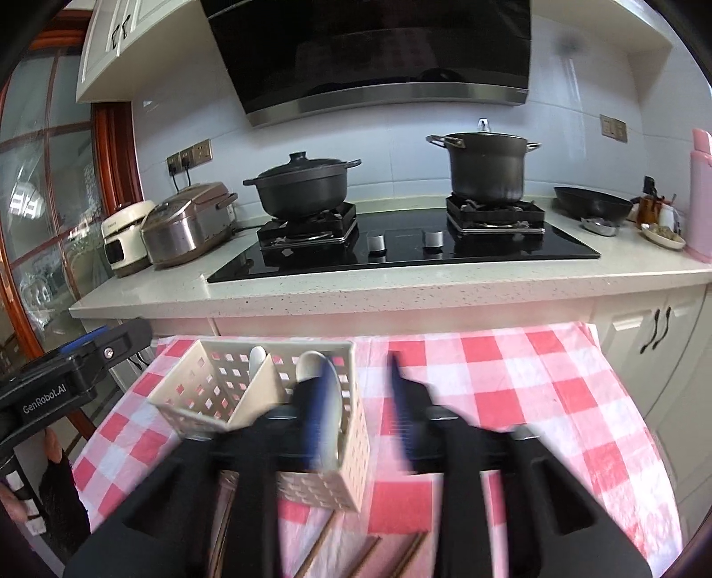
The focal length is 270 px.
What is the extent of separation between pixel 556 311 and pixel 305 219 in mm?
553

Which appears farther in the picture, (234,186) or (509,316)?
(234,186)

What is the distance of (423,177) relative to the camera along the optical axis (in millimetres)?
847

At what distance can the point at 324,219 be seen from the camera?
1.969ft

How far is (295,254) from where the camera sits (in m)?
0.563

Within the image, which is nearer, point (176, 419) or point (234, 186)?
point (176, 419)

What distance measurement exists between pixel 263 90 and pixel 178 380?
832 mm

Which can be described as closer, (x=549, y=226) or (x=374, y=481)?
(x=374, y=481)

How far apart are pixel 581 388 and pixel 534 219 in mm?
395

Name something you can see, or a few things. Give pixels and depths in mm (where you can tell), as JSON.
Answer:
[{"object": "chopsticks", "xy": [314, 547]}, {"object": "caddy", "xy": [257, 395], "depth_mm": 182}, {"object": "checked desk", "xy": [511, 378], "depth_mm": 308}]

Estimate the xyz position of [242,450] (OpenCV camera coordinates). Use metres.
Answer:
(-0.034, 0.045, 0.065)

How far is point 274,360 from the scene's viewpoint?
207mm

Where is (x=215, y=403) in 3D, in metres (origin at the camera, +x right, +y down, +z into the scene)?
(-0.135, 0.103, 0.221)

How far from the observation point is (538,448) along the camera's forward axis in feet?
0.191

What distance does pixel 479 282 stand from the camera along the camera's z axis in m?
0.359

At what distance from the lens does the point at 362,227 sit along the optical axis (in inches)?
27.25

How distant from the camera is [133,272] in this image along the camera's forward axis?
0.749m

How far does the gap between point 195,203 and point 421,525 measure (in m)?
0.853
